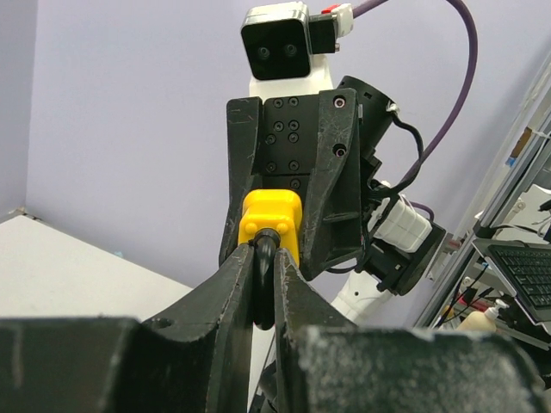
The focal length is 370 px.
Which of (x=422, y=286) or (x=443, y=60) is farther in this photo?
(x=422, y=286)

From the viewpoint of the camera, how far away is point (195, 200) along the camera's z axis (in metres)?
0.880

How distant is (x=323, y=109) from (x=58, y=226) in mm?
985

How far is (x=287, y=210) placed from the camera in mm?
156

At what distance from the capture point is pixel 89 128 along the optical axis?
872 mm

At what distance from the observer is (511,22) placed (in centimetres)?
66.5

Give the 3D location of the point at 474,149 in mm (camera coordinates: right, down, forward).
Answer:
(405, -116, 753)

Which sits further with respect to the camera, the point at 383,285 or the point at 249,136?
the point at 383,285

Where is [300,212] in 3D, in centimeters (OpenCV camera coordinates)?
(1.1, 0.3, 17.0)

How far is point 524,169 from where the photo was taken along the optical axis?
0.653m

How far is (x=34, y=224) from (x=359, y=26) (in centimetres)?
87.0

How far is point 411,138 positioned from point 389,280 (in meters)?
0.349

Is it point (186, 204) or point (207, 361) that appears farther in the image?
point (186, 204)

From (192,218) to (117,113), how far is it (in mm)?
293

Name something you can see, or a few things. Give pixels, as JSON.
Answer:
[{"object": "shackle", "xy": [264, 301]}]

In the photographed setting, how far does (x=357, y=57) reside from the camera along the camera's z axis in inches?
28.75

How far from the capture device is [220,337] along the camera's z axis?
0.215 feet

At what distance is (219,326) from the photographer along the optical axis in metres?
0.071
